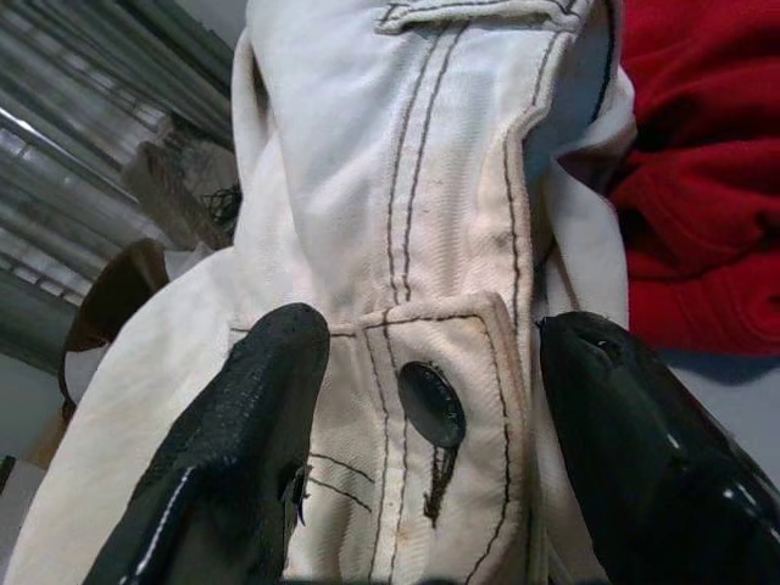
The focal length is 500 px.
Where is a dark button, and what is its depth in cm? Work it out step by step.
Position in the image: (429, 399)
Opposite edges: (410, 361), (453, 448)
Span in the image = sqrt((453 - 410)**2 + (448 - 361)**2) = 97 px
Actual span ~ 1.8 cm
Depth = focal length * actual span / span in the image = 500 * 1.8 / 97 = 9.3 cm
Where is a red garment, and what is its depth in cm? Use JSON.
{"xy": [697, 189], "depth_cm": 12.4}
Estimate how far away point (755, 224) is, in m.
0.118
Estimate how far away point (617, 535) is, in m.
0.073
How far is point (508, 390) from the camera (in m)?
0.082
